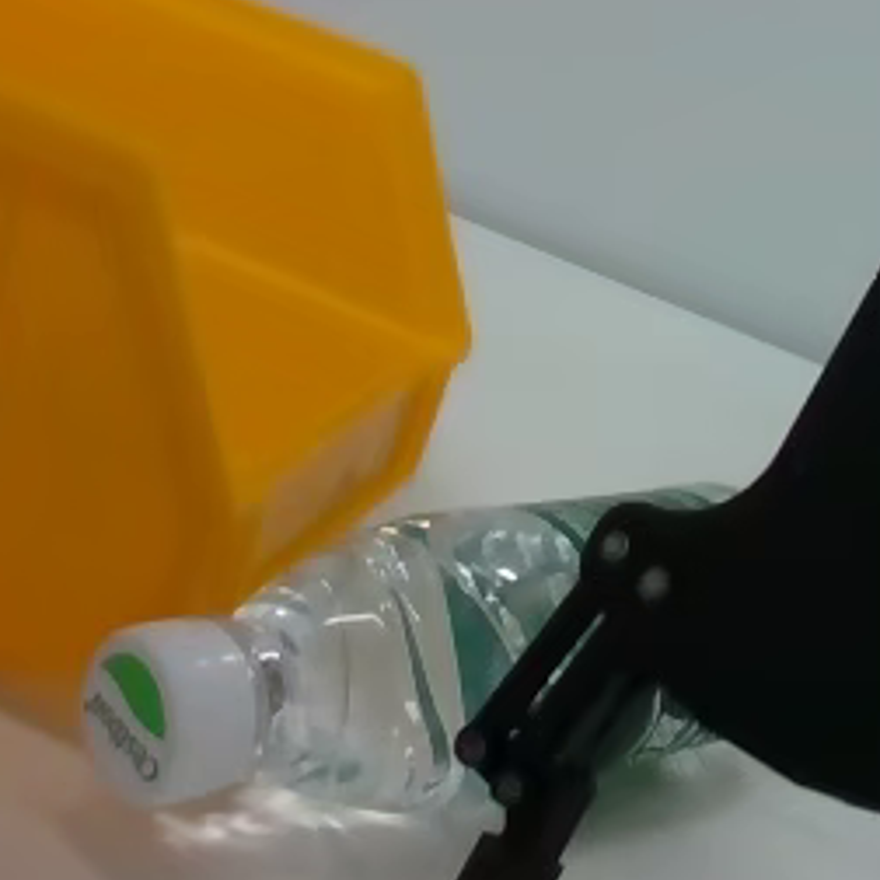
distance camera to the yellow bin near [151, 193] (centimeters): 38
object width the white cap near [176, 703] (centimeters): 3
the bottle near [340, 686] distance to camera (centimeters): 40
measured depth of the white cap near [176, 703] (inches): 15
